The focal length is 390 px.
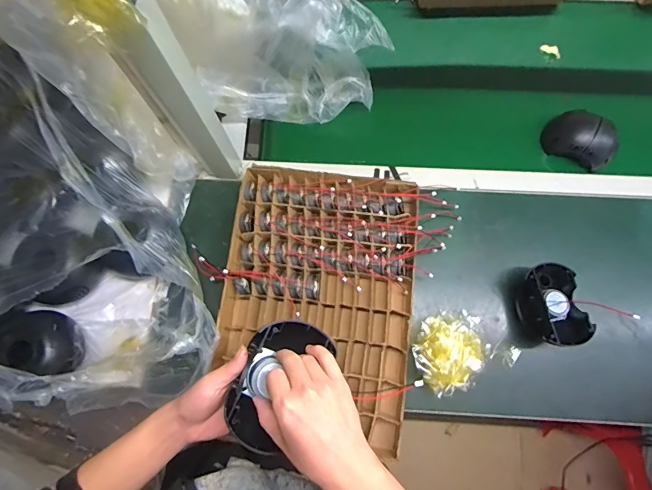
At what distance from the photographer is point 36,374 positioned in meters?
0.585

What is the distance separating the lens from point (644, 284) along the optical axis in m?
0.717

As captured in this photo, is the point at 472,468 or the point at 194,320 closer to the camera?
the point at 194,320

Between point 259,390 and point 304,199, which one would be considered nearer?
point 259,390

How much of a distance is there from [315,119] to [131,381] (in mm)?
589

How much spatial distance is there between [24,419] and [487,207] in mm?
1469

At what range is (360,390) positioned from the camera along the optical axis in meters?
0.644

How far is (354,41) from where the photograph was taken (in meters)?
0.829

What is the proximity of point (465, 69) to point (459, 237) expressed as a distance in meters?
0.366

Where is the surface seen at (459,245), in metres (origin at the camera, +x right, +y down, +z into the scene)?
(0.250, 0.001, 0.728)

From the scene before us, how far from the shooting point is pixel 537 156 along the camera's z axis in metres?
0.779

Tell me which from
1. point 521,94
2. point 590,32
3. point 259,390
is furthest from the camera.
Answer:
point 590,32

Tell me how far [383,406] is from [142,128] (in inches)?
23.26

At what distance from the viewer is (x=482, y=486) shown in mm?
1302

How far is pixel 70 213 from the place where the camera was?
25.19 inches

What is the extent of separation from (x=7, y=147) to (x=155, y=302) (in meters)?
0.367

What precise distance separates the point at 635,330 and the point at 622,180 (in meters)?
0.276

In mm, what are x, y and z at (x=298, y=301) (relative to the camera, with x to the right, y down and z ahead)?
(-46, 95, 657)

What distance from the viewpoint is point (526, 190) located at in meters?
0.729

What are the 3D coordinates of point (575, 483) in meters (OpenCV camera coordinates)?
(0.831, 0.794, 1.298)

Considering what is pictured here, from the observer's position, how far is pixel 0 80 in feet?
2.238

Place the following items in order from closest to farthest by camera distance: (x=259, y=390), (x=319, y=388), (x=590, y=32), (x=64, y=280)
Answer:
(x=319, y=388) < (x=259, y=390) < (x=64, y=280) < (x=590, y=32)
